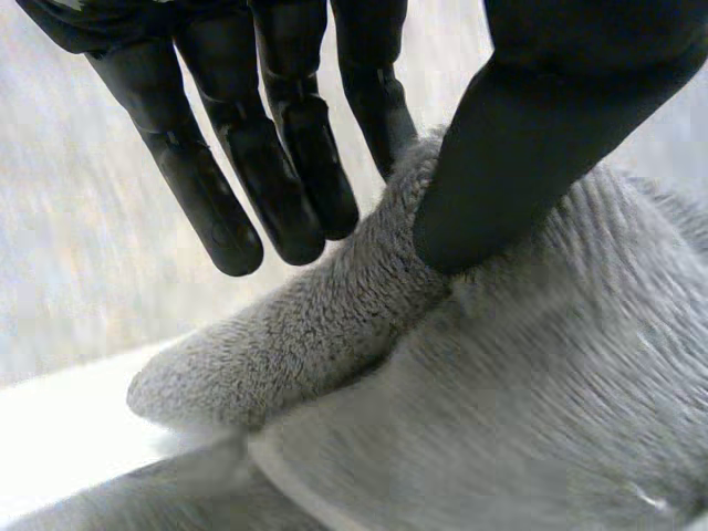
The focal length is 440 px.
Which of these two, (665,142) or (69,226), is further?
(665,142)

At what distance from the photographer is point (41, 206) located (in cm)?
51.8

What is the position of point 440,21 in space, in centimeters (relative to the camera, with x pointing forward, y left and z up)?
(66.6, -13.2, 38.3)

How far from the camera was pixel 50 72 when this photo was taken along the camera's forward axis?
1.647 ft

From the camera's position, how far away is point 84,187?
1.743 feet

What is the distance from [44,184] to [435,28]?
58.4 cm

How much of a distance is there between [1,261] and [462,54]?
702 millimetres

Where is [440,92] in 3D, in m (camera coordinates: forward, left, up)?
(0.684, -0.135, 0.280)

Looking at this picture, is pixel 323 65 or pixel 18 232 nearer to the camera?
pixel 18 232

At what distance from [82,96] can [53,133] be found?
5.5cm

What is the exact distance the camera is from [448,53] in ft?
2.23

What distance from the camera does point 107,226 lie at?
547 millimetres

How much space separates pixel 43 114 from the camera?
505 mm

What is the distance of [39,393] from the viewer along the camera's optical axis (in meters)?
0.52

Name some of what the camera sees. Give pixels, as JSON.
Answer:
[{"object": "towel", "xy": [365, 322]}]

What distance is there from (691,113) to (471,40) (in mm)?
553

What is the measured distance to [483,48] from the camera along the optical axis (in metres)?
0.70
